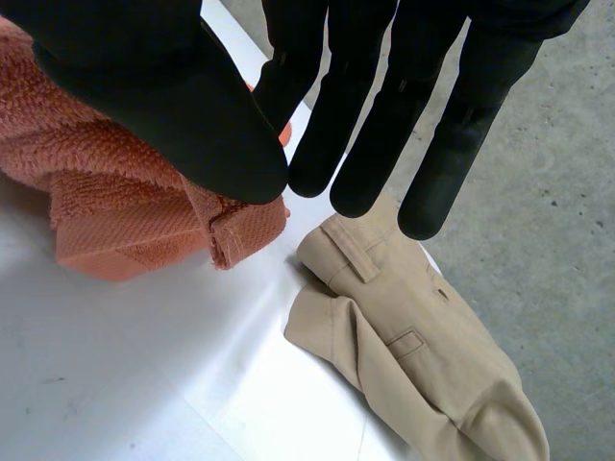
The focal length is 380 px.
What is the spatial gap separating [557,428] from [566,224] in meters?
0.43

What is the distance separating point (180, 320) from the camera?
206mm

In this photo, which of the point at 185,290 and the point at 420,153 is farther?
the point at 420,153

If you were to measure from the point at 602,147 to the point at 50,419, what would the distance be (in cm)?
70.1

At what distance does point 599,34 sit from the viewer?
508 mm

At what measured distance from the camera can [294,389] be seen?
0.776 ft

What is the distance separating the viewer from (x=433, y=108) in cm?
60.0

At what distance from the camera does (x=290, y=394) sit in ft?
0.76

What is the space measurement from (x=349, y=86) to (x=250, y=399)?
0.554ft

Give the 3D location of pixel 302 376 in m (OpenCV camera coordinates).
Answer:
(-0.001, 0.098, 0.248)

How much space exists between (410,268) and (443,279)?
17.9 centimetres

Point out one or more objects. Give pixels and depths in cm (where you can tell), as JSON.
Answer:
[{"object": "beige trousers", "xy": [412, 336], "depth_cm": 25.1}, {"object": "grey floor", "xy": [557, 241], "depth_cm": 61.6}, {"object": "orange towel", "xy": [96, 174]}, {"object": "table", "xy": [116, 384], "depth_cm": 16.3}]

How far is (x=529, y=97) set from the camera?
1.827ft

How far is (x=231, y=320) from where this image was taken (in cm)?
23.2

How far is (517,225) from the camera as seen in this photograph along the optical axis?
626 millimetres

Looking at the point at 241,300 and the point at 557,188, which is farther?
the point at 557,188

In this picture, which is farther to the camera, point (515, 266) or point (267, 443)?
point (515, 266)

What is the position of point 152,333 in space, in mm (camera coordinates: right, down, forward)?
(-76, 53, 189)
